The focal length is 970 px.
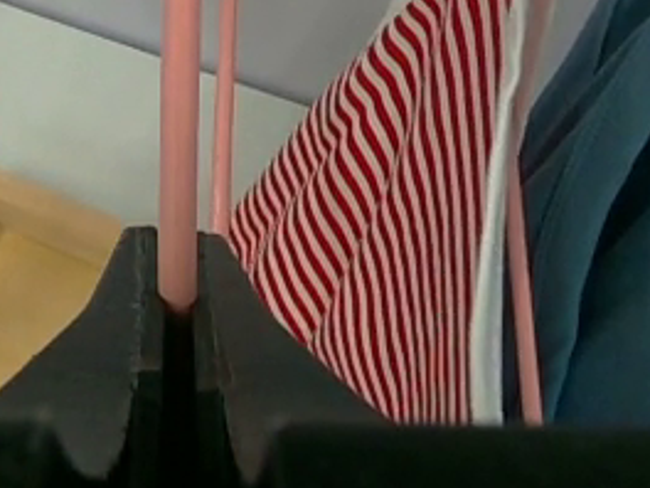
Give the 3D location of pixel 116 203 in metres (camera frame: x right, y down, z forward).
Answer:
(-0.133, -0.026, 0.610)

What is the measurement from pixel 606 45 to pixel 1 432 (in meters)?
0.263

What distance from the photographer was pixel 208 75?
0.655 m

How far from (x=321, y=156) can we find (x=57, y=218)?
249mm

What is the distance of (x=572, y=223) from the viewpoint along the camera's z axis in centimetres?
26.7

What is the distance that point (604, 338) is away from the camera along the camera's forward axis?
27.0 cm

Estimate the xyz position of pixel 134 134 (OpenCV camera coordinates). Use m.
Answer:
(-0.127, -0.073, 0.632)

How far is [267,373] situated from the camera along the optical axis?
91 millimetres

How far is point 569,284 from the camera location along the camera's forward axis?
10.69 inches

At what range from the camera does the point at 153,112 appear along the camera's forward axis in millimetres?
642

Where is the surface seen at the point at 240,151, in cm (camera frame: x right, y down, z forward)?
(-5.7, -6.1, 63.7)

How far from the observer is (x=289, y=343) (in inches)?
3.92

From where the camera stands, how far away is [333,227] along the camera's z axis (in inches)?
13.67

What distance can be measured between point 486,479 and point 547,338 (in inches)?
9.89

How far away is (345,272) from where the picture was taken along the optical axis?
0.333 m

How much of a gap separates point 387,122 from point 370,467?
0.281m
